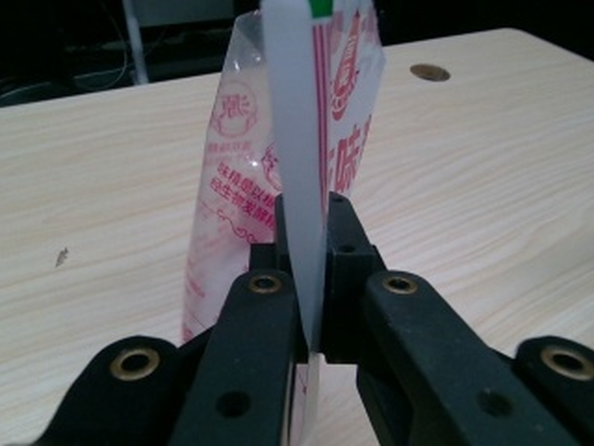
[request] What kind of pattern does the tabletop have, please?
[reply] A light wood grain.
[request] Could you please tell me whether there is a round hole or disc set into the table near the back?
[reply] Yes, there is.
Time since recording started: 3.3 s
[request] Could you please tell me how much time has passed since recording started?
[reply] 3.3 seconds.
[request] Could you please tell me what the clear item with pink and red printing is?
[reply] It is a plastic packaging bag with Chinese text printed on it.
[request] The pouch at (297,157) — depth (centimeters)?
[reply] 6.8 centimeters.
